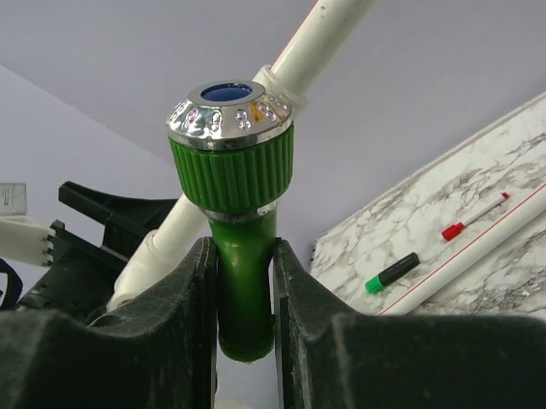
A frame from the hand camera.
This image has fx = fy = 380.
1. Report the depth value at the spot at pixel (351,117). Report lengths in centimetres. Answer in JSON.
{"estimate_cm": 69.8}
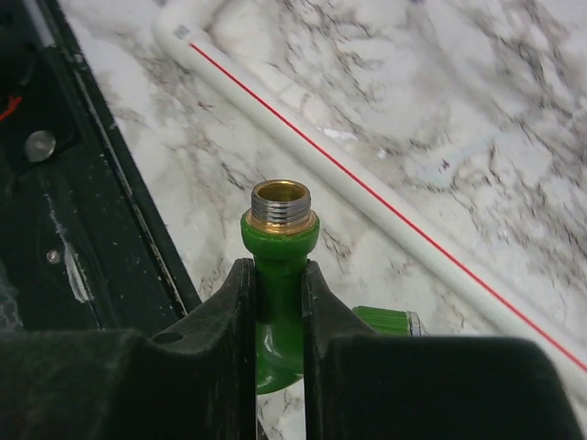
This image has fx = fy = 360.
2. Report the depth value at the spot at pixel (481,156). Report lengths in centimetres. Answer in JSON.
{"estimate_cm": 25.7}
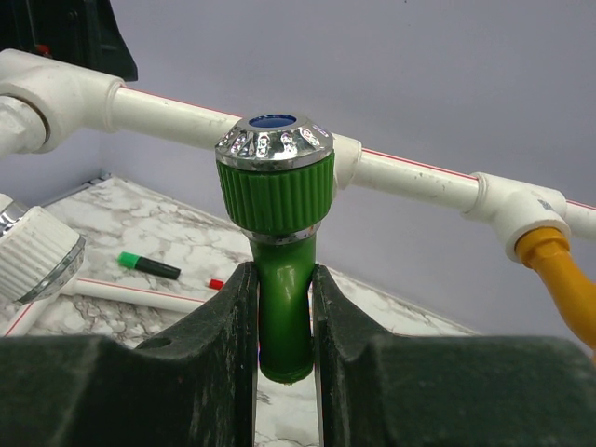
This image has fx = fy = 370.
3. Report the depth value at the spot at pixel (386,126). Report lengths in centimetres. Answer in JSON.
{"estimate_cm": 61.2}
